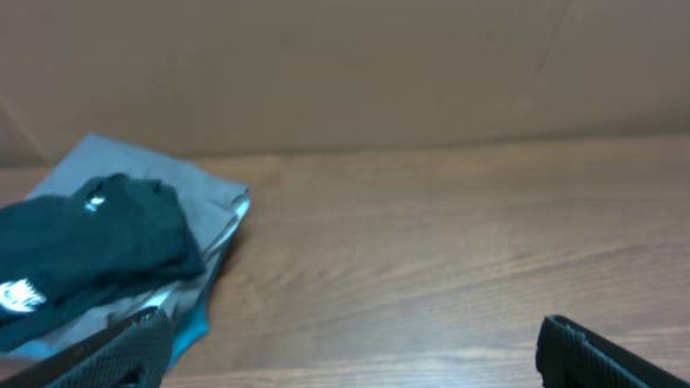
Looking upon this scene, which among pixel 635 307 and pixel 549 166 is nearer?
pixel 635 307

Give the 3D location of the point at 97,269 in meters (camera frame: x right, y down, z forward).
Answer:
(-0.206, 0.063, 0.326)

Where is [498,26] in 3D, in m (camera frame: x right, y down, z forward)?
(0.218, -0.238, 0.538)

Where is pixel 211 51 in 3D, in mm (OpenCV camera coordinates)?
(-185, -199, 543)

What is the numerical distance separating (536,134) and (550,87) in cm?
10.2

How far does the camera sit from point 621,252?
512 millimetres

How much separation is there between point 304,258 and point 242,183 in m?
0.188

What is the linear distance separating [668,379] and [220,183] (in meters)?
0.486

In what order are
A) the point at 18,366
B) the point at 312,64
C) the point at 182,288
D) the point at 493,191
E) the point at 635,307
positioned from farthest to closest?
the point at 493,191, the point at 312,64, the point at 635,307, the point at 18,366, the point at 182,288

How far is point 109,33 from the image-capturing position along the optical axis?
0.521 meters

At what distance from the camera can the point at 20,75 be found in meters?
0.560

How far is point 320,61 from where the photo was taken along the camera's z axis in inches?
22.11

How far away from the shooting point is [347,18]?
0.517 m

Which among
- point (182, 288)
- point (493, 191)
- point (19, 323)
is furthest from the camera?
point (493, 191)

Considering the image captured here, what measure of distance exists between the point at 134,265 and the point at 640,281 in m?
0.579

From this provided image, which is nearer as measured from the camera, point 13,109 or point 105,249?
point 105,249

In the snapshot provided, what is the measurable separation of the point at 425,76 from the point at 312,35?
0.182 metres

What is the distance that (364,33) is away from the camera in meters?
0.535

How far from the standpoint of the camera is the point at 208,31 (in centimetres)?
52.2

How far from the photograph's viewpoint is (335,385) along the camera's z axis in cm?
39.2

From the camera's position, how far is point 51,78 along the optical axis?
56.6 cm

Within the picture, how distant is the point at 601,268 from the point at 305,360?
0.395 m

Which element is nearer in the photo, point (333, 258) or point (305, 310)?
point (305, 310)
